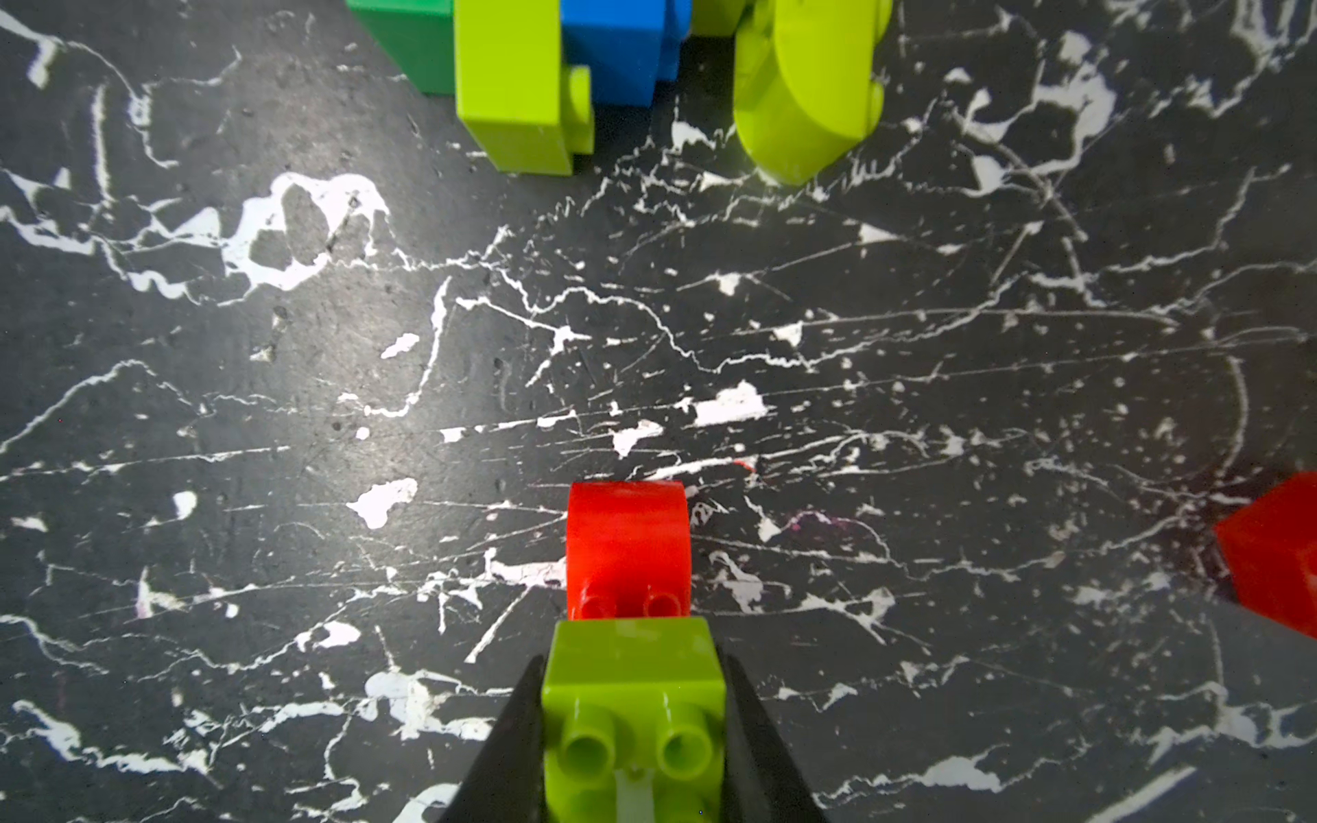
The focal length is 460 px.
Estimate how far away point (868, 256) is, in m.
0.12
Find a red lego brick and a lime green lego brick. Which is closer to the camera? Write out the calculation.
Red lego brick: at (628, 527), depth ≈ 10.7 cm
Lime green lego brick: at (633, 698), depth ≈ 7.7 cm
Depths: 7.7 < 10.7
Closer to the camera: lime green lego brick
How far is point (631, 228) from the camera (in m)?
0.12
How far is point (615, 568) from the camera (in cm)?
10.5
